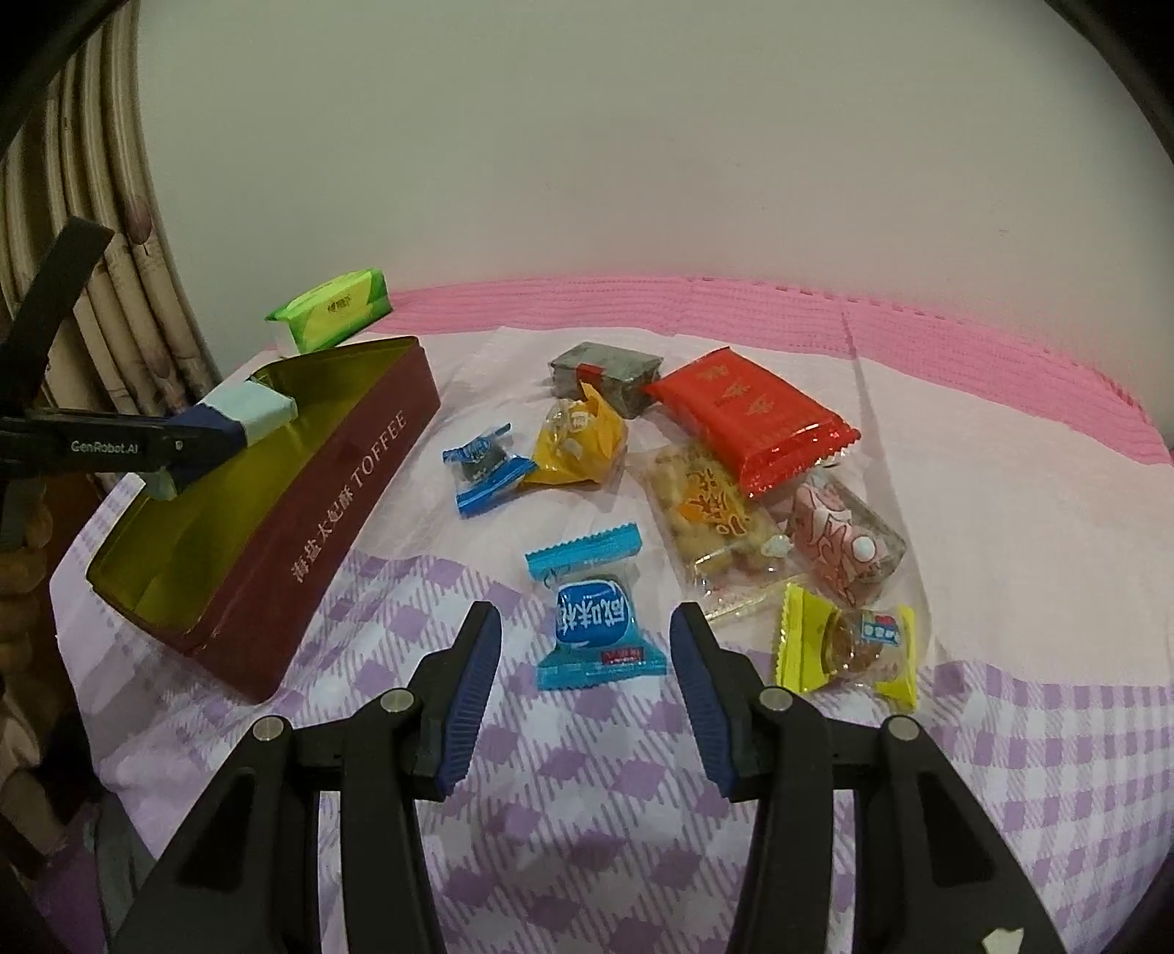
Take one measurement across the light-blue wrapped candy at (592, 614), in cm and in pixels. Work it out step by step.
Actual span ≈ 5.4 cm
Edge pixels: (580, 538), (603, 682)
Span in the image = √((603 - 580)² + (682 - 538)²) = 146 px
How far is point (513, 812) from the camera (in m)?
0.114
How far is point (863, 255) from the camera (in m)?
0.345
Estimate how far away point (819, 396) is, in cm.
25.8
